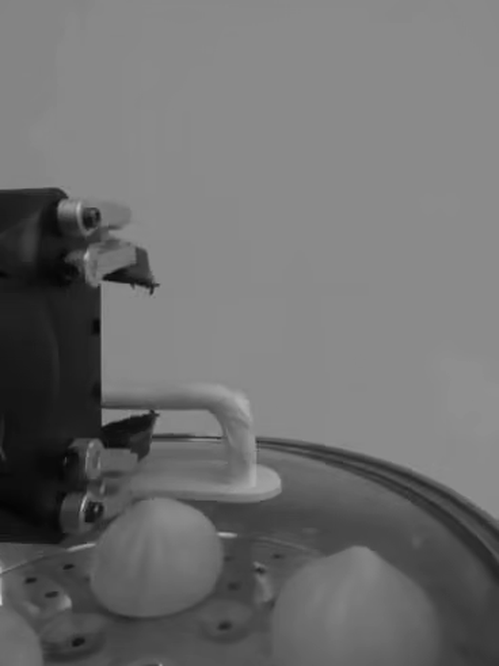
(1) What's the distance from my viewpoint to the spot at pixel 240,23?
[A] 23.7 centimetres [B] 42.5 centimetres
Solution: B
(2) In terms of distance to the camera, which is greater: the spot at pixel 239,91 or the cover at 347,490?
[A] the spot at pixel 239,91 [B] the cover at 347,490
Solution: A
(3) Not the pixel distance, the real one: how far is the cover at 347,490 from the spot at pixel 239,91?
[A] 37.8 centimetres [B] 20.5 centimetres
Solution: A
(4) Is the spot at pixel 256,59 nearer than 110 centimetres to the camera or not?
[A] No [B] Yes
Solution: B
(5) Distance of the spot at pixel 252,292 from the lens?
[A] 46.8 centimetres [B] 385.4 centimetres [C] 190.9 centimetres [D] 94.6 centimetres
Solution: A
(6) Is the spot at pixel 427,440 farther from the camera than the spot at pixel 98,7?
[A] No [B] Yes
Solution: B
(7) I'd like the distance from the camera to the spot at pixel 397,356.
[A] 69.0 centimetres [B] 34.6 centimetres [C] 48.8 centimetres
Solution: C
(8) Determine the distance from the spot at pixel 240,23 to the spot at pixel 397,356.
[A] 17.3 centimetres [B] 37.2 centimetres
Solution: B
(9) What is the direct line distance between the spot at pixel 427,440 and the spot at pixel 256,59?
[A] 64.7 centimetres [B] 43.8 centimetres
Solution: B
